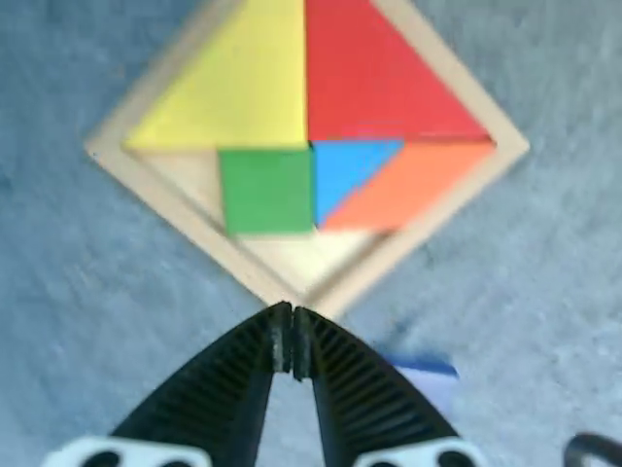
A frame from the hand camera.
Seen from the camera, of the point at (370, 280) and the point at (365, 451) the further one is the point at (370, 280).
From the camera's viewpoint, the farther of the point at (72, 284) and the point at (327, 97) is the point at (72, 284).
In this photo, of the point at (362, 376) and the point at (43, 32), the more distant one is the point at (43, 32).
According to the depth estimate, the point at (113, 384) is 21 cm from the camera.
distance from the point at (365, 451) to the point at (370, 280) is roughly 11 cm
